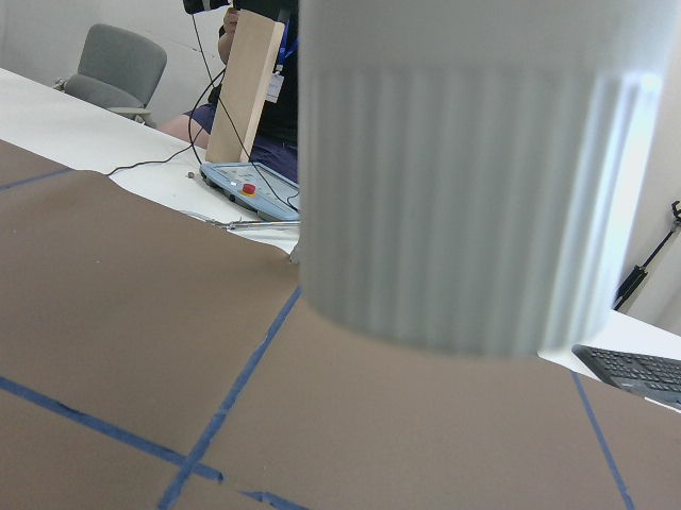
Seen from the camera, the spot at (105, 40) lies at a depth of 2.16 metres.
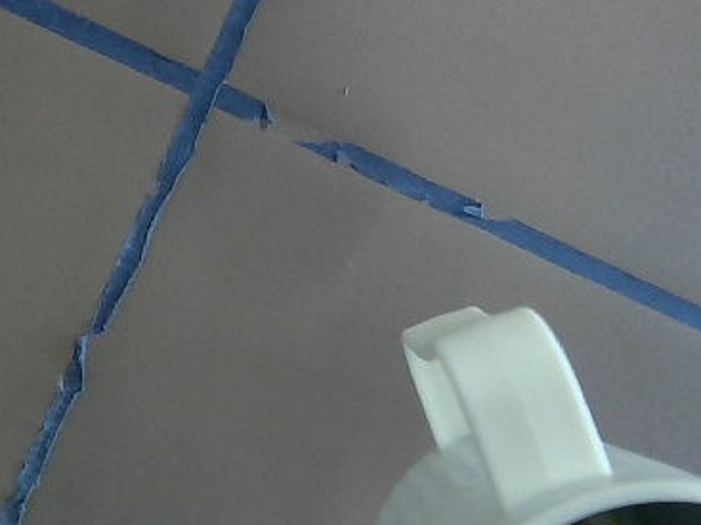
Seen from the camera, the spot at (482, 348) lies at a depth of 0.16 metres.
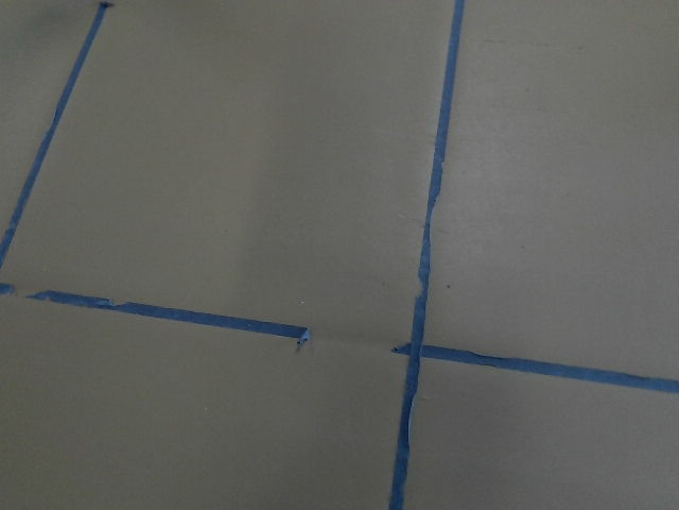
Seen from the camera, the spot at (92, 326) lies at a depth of 0.43 metres.
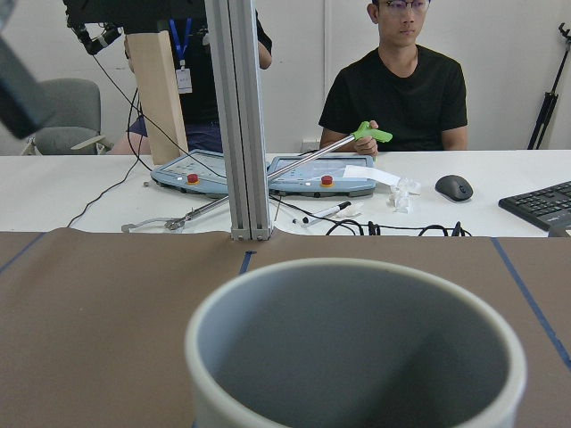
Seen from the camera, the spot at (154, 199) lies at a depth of 1.11 metres.
